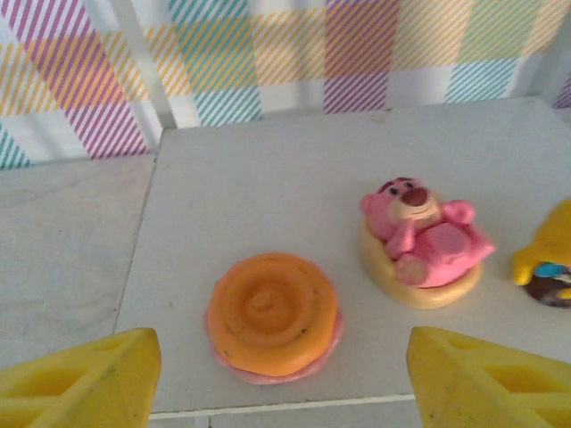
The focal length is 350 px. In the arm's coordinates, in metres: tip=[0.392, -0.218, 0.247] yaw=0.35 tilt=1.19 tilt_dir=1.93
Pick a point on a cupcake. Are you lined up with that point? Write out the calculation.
Cupcake: pixel (419, 245)
Going straight down, the gripper lands at: (289, 409)
Error right in the picture: about 0.058 m
Error up in the picture: about 0.054 m
Picture right, in the arm's axes = (cos(yaw), sin(yaw)) = (cos(0.35), sin(0.35)) = (0.939, 0.343)
Picture up, in the arm's axes = (-sin(yaw), cos(yaw)) = (-0.343, 0.939)
Move = error right * picture right + error up * picture up = 0.058 * (0.939, 0.343) + 0.054 * (-0.343, 0.939) = (0.036, 0.071) m
Target = tip + move = (0.392, -0.218) + (0.036, 0.071) = (0.428, -0.147) m
Length of the move = sqrt(0.036^2 + 0.071^2) = 0.080 m
Lined up (within 0.02 m)? 0.080 >= 0.02, so no
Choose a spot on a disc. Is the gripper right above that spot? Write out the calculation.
Disc: pixel (272, 316)
Going straight down, the gripper lands at: (289, 409)
Error right in the picture: about -0.006 m
Error up in the picture: about 0.032 m
Picture right, in the arm's axes = (cos(yaw), sin(yaw)) = (cos(0.35), sin(0.35)) = (0.939, 0.343)
Picture up, in the arm's axes = (-sin(yaw), cos(yaw)) = (-0.343, 0.939)
Move = error right * picture right + error up * picture up = -0.006 * (0.939, 0.343) + 0.032 * (-0.343, 0.939) = (-0.017, 0.028) m
Target = tip + move = (0.392, -0.218) + (-0.017, 0.028) = (0.375, -0.190) m
Length of the move = sqrt((-0.017)^2 + 0.028^2) = 0.033 m
Lined up (within 0.02 m)? 0.033 >= 0.02, so no
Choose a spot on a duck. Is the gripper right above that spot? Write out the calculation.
Duck: pixel (546, 254)
Going straight down, the gripper lands at: (289, 409)
Error right in the picture: about 0.110 m
Error up in the picture: about 0.048 m
Picture right, in the arm's axes = (cos(yaw), sin(yaw)) = (cos(0.35), sin(0.35)) = (0.939, 0.343)
Picture up, in the arm's axes = (-sin(yaw), cos(yaw)) = (-0.343, 0.939)
Move = error right * picture right + error up * picture up = 0.110 * (0.939, 0.343) + 0.048 * (-0.343, 0.939) = (0.087, 0.083) m
Target = tip + move = (0.392, -0.218) + (0.087, 0.083) = (0.479, -0.135) m
Length of the move = sqrt(0.087^2 + 0.083^2) = 0.120 m
Lined up (within 0.02 m)? 0.120 >= 0.02, so no
